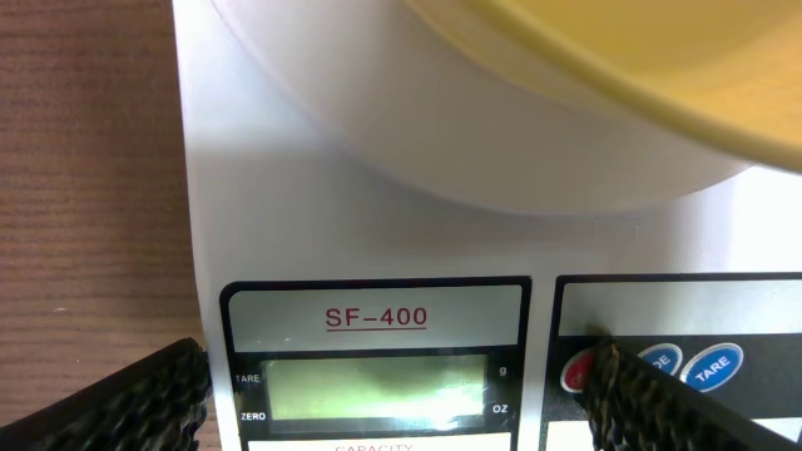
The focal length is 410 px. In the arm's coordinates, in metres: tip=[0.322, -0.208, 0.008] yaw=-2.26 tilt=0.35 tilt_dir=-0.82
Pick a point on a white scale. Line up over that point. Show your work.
White scale: at (377, 287)
Where the gripper would land: (400, 369)
Gap right in the image ≈ -0.006 m
Gap up in the image ≈ 0.021 m
Image right, in the arm's axes = (cos(yaw), sin(yaw)) = (cos(-2.26), sin(-2.26)) = (-0.636, -0.772)
Image up, in the arm's axes = (-sin(yaw), cos(yaw)) = (0.772, -0.636)
Move = gap right × image right + gap up × image up = -0.006 × (-0.636, -0.772) + 0.021 × (0.772, -0.636) = (0.020, -0.009) m
Target = tip + move = (0.322, -0.208) + (0.020, -0.009) = (0.342, -0.217) m
Length of the move = √(0.020² + (-0.009)²) = 0.022 m
Lined up already (within 0.02 m)? 0.022 ≥ 0.02, so no
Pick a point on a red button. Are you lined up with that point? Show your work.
Red button: at (578, 367)
Where the gripper would land: (400, 369)
Gap right in the image ≈ 0.041 m
Gap up in the image ≈ 0.000 m
Image right, in the arm's axes = (cos(yaw), sin(yaw)) = (cos(-2.26), sin(-2.26)) = (-0.636, -0.772)
Image up, in the arm's axes = (-sin(yaw), cos(yaw)) = (0.772, -0.636)
Move = gap right × image right + gap up × image up = 0.041 × (-0.636, -0.772) + 0.000 × (0.772, -0.636) = (-0.026, -0.032) m
Target = tip + move = (0.322, -0.208) + (-0.026, -0.032) = (0.296, -0.240) m
Length of the move = √((-0.026)² + (-0.032)²) = 0.041 m
Lined up (within 0.02 m)? 0.041 ≥ 0.02, so no
